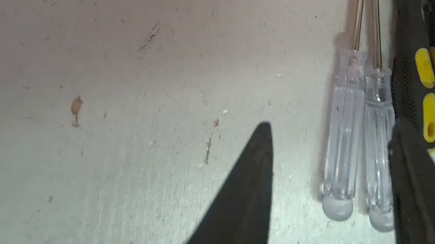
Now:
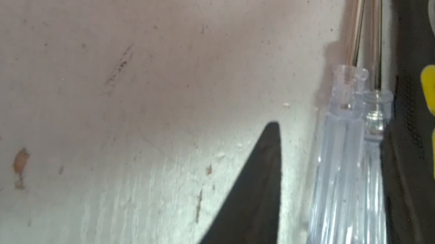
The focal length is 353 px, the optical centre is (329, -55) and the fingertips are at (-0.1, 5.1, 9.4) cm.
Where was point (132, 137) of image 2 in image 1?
[158, 93]
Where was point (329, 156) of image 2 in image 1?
[338, 121]
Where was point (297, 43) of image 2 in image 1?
[287, 25]
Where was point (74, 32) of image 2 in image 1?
[116, 11]
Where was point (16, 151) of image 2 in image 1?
[73, 98]
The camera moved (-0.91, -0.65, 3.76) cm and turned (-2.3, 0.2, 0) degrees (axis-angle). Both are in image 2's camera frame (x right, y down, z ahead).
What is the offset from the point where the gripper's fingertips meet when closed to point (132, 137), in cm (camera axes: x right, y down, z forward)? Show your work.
Match in image 1: (158, 93)
Lens distortion: small
Corrected for the turn = (158, 93) rotated by (2.3, -0.2, 0) degrees = (159, 77)
Shift in y = 77 - 137 = -60 px
Pixels from centre = 77 - (-55) = 132 px
Depth = (focal length * move down - pixels from centre * move ahead) / shift = (353 * (-0.65) - 132 * 3.76) / (-60) = (-229.45 - 496.32) / (-60) = -725.77 / (-60) = 12.1 cm
Right of the camera ~ -6.8 cm
Down from the camera ~ 6.2 cm
Offset = (right, down, depth) - fingertips = (-6.8, 6.2, 12.1) - (-0.1, 5.1, 9.4) = (-6.7, 1.1, 2.7) cm
Is that point where the fingertips would close? no
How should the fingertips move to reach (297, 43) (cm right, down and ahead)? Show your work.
Match in image 1: (287, 25)
Lens distortion: small
Corrected for the turn = (287, 25) rotated by (2.3, -0.2, 0) degrees = (286, 10)
Shift in y = 10 - 43 = -33 px
Pixels from centre = 10 - (-55) = 65 px
Depth = (focal length * move down - pixels from centre * move ahead) / shift = (353 * (-0.65) - 65 * 3.76) / (-33) = (-229.45 - 244.4) / (-33) = -473.85 / (-33) = 14.4 cm
Right of the camera ~ -1.3 cm
Down from the camera ~ 3.7 cm
Offset = (right, down, depth) - fingertips = (-1.3, 3.7, 14.4) - (-0.1, 5.1, 9.4) = (-1.2, -1.4, 5.0) cm
Is that point where the fingertips would close? no
